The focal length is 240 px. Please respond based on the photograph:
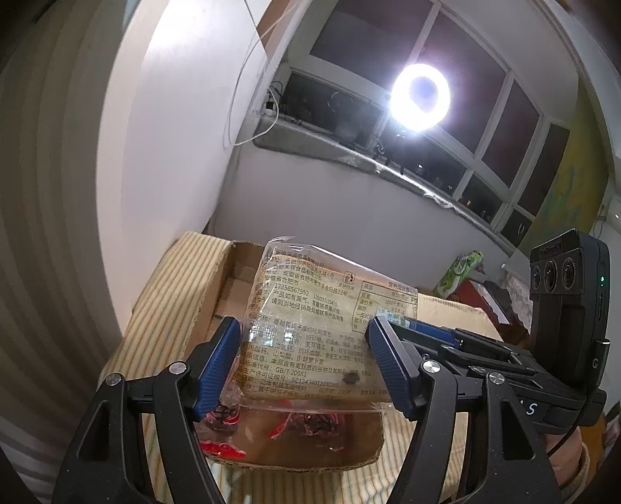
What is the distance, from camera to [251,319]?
109 mm

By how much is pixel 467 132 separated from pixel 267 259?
6.670 feet

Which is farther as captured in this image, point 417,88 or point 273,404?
point 417,88

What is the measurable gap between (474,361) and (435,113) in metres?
0.985

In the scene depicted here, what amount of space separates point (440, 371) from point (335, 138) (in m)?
1.354

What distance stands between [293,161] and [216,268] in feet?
1.897

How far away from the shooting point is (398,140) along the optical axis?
818 millimetres

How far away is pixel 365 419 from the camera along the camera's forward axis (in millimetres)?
180

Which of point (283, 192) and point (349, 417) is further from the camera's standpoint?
point (283, 192)

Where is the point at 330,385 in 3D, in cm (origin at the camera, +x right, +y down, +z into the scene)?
(1.2, 6.4, 10.7)

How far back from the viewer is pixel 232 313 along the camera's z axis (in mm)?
272

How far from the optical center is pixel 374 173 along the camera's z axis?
0.767m

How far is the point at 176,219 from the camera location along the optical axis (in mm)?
350

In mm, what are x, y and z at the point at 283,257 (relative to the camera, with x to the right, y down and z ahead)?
(-12, 0, 125)

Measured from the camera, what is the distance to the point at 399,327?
0.400 ft

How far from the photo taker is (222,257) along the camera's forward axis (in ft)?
0.866

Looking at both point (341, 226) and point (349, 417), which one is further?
point (341, 226)

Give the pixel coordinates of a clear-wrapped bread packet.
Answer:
(311,330)
